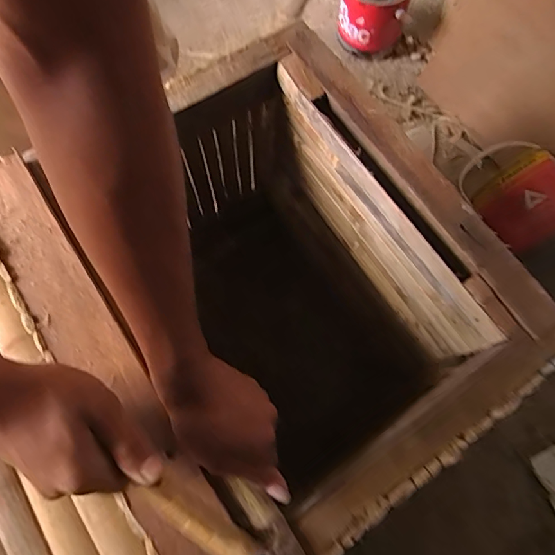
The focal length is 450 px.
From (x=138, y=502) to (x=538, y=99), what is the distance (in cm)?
96.8

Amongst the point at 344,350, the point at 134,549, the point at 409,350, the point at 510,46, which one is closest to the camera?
the point at 134,549

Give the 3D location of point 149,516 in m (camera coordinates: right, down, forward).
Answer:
(-0.100, 0.186, 0.358)

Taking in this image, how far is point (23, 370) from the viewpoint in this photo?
0.949 ft

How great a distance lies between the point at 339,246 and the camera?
65.9cm

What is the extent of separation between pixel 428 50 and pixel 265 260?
624mm

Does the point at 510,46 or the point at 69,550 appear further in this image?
the point at 510,46

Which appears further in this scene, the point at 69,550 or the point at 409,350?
the point at 409,350

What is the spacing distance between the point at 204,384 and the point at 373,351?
0.72 metres

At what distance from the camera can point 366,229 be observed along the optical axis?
54.4 cm

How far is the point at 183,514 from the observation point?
297 mm

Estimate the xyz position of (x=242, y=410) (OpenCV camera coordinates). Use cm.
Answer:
(-2.8, 10.5, 35.9)

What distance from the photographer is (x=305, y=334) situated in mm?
1102

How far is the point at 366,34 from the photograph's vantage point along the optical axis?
3.173ft

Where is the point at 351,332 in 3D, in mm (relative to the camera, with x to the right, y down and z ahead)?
(172, 126, 1044)

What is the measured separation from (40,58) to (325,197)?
440 millimetres

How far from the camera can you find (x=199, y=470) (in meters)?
0.37

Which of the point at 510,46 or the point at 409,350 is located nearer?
the point at 409,350

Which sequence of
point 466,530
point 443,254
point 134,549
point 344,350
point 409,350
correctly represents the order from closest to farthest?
point 134,549 → point 443,254 → point 409,350 → point 466,530 → point 344,350

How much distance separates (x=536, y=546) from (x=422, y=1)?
121.9 cm

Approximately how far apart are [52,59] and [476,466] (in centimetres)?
84.6

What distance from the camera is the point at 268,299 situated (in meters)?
1.13

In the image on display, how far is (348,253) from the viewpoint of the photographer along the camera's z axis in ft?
2.10
